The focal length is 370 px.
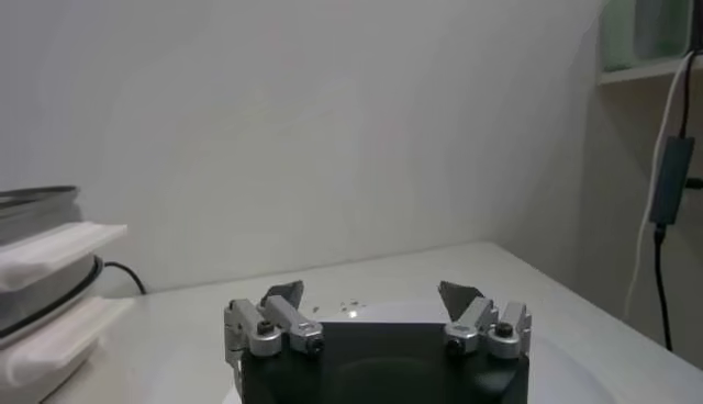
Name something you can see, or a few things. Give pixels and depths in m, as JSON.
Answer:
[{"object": "steamer", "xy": [38, 202], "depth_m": 0.237}, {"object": "white plate", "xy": [556, 380], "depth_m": 0.318}]

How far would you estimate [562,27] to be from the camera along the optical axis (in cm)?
65.1

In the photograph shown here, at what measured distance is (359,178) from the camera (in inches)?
25.15

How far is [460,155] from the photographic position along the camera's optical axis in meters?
0.668

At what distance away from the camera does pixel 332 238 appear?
0.653 meters

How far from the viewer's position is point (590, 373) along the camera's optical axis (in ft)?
1.009

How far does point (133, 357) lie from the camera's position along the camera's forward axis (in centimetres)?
44.3

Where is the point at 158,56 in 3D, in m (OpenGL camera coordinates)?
(-0.297, 0.225, -0.544)

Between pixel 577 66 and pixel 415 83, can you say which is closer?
pixel 415 83

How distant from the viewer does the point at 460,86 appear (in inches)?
25.11

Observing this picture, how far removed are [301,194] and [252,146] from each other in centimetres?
11.3

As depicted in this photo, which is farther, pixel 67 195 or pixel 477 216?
pixel 477 216

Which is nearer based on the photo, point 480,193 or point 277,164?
point 277,164

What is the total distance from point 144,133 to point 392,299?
45.7 centimetres

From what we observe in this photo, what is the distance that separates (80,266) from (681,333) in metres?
0.999

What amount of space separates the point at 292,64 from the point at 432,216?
14.23 inches

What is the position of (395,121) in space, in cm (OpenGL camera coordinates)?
(7.0, 14.6, -62.9)

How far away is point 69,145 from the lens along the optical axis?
556 millimetres
